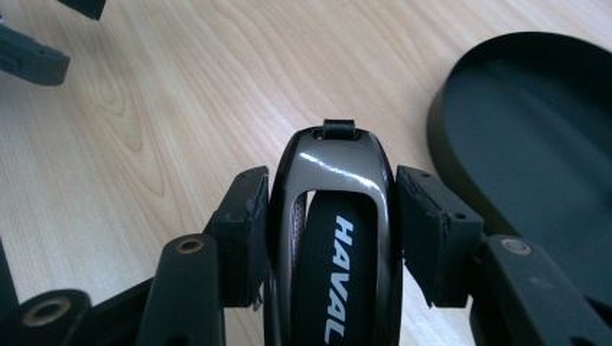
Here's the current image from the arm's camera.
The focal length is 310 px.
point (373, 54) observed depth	25.8 centimetres
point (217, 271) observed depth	6.0 centimetres
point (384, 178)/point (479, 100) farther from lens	point (479, 100)
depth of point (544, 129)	23.3 centimetres
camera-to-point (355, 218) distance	8.5 centimetres
